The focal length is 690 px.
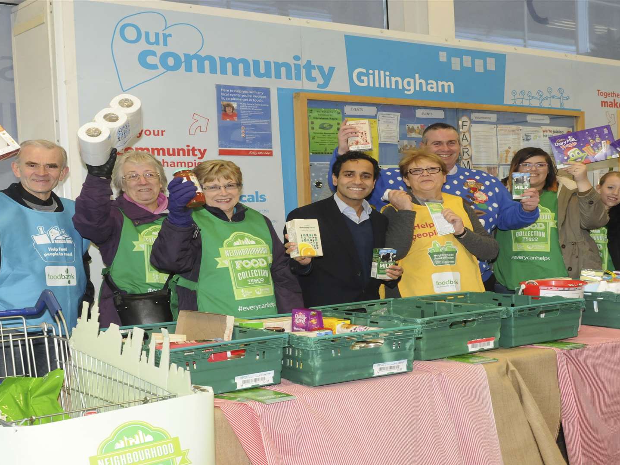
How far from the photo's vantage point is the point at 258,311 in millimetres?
3027

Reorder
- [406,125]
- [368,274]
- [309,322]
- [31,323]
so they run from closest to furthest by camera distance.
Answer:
[309,322] → [31,323] → [368,274] → [406,125]

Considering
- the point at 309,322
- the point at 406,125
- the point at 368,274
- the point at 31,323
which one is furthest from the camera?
the point at 406,125

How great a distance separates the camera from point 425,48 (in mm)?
5016

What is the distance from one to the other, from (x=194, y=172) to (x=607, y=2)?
596 cm

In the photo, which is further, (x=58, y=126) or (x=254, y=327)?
(x=58, y=126)

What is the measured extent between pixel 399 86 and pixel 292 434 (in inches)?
134

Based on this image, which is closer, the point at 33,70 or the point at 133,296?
the point at 133,296

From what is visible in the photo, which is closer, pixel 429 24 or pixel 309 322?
pixel 309 322

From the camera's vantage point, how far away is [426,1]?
515 centimetres

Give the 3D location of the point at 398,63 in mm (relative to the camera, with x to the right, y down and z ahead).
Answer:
(634, -1207, 4884)

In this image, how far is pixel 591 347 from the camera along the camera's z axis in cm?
258

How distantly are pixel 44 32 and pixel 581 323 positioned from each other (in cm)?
310

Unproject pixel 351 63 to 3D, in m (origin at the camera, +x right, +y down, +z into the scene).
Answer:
(0.29, -1.16, 4.69)

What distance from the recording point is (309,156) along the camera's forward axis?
4.45 metres

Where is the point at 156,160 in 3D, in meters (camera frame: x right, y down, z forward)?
(-0.73, -0.34, 3.32)

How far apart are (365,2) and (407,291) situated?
3.03 metres

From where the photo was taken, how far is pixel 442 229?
3.18 meters

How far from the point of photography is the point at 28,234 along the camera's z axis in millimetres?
2959

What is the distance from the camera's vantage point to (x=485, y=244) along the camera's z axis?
3.37 meters

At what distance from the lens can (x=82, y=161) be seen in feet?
12.2

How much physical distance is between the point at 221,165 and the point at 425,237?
3.41 feet

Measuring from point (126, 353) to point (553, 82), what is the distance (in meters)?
5.03
